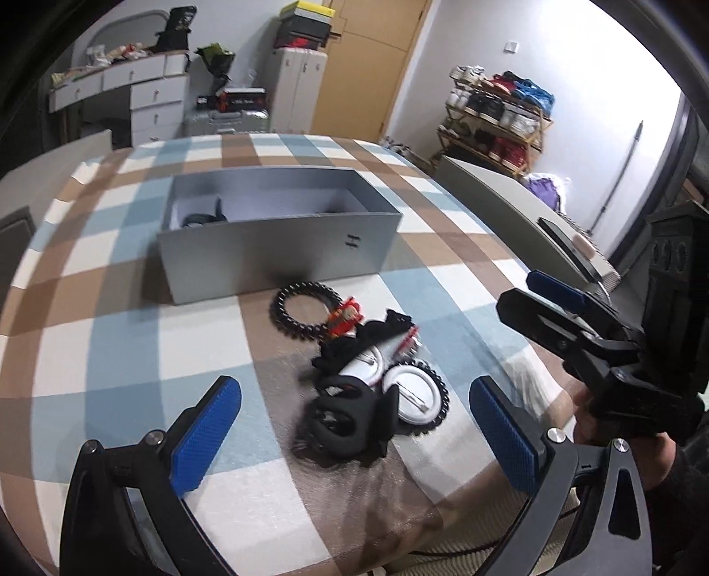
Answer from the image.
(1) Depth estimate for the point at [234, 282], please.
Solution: ~7.2 inches
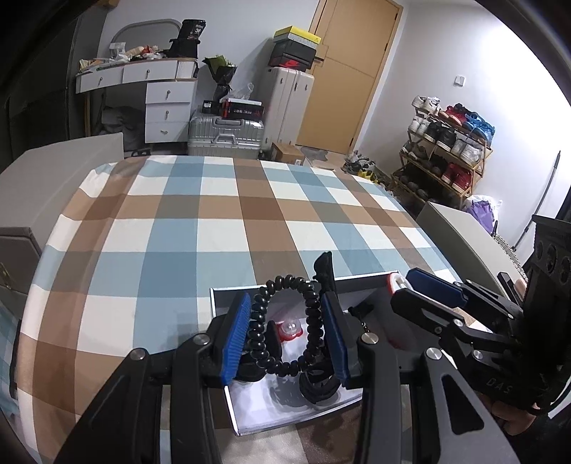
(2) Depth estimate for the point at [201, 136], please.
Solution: ~45.4 inches
